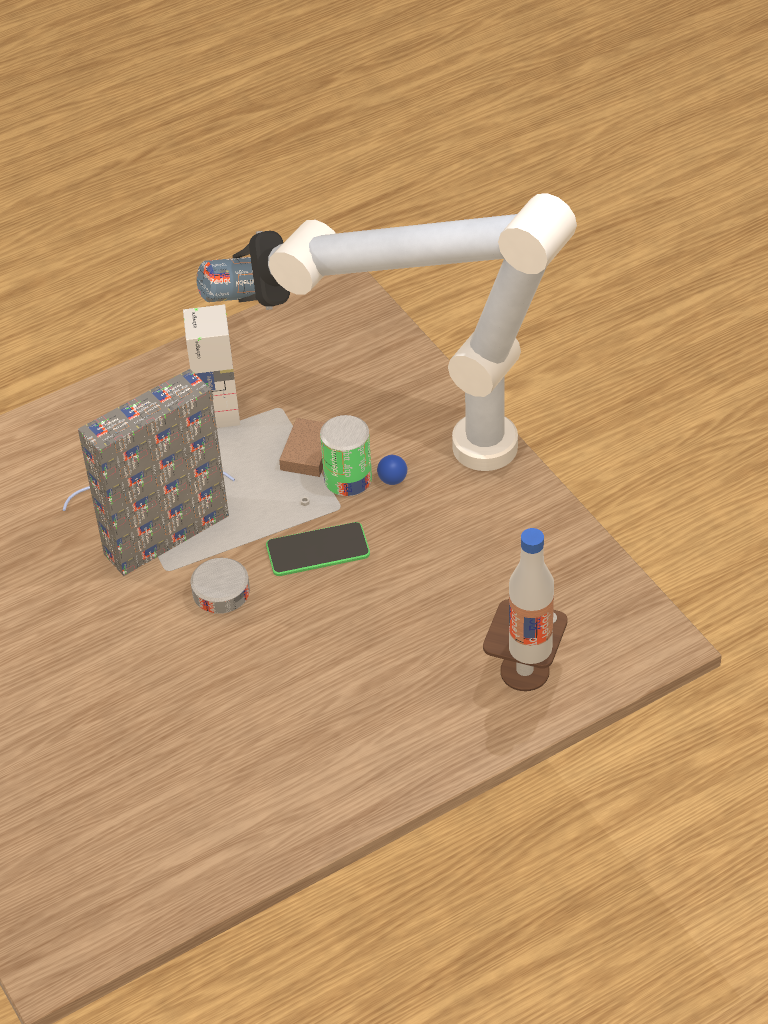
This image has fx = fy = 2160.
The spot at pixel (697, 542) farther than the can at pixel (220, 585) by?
1.04 m
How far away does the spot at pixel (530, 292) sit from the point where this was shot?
3.06 m
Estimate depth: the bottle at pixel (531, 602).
2.87 m
